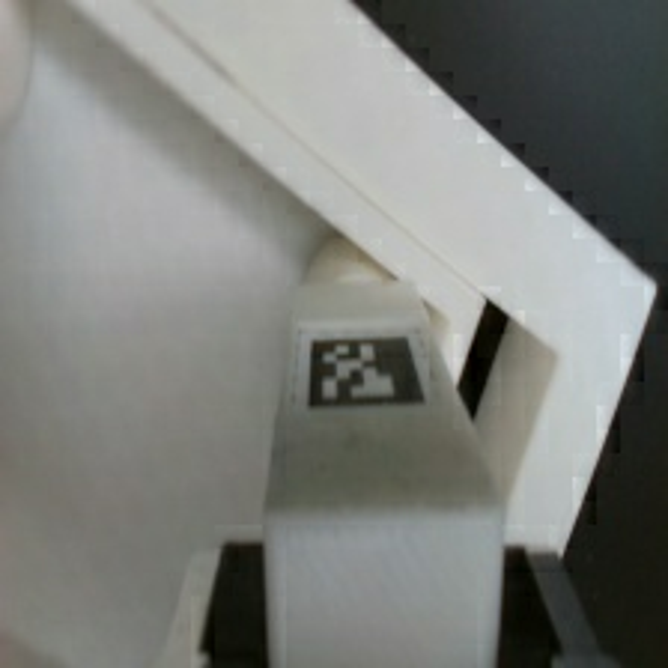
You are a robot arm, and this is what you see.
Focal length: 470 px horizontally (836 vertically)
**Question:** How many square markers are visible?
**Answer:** Just one

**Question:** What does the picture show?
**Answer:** A blurry close-up shows a white block-like part with a black-and-white square marker, next to an angled white frame against a dark background.

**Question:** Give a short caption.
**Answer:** Tagged white part beside an angled frame

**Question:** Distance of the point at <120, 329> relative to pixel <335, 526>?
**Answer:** 11.3 centimetres

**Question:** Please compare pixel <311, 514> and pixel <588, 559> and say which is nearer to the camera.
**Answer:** Pixel <311, 514> is nearer the lens.

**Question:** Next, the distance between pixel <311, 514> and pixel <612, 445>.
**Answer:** It's about 14.7 centimetres.

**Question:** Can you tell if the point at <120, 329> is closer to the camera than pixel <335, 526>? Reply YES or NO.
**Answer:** NO

